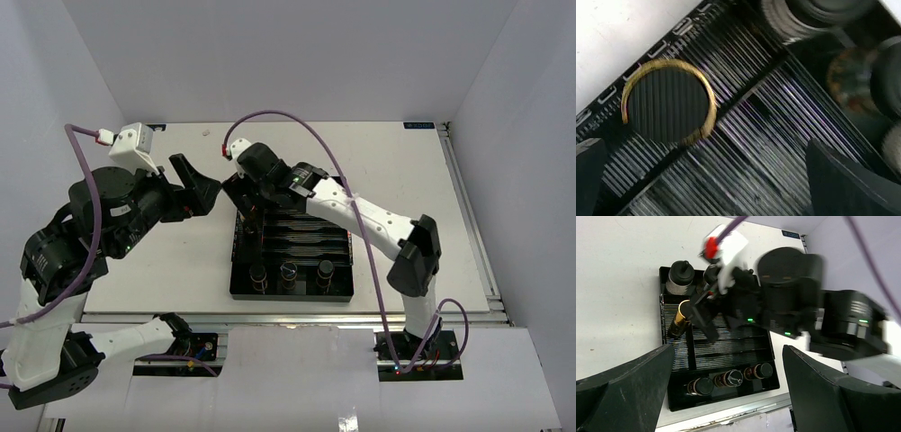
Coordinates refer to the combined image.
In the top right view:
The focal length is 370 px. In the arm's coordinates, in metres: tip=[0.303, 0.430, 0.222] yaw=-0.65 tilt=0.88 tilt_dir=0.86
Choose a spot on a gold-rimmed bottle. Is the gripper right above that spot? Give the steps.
Gold-rimmed bottle: pixel (668, 101)
Where the gripper would land: (696, 122)
Offset right in the image ≈ -0.016 m
Offset up in the image ≈ 0.018 m
Image right, in the arm's axes = (cos(yaw), sin(yaw)) = (cos(-0.65), sin(-0.65)) = (0.796, -0.605)
Image up, in the arm's axes = (-sin(yaw), cos(yaw)) = (0.605, 0.796)
Move = offset right × image right + offset up × image up = -0.016 × (0.796, -0.605) + 0.018 × (0.605, 0.796) = (-0.002, 0.024) m
Target = tip + move = (0.303, 0.430) + (-0.002, 0.024) = (0.301, 0.454) m
Length of the move = √((-0.002)² + 0.024²) = 0.024 m
Lined up (within 0.02 m)? 0.024 ≥ 0.02, so no
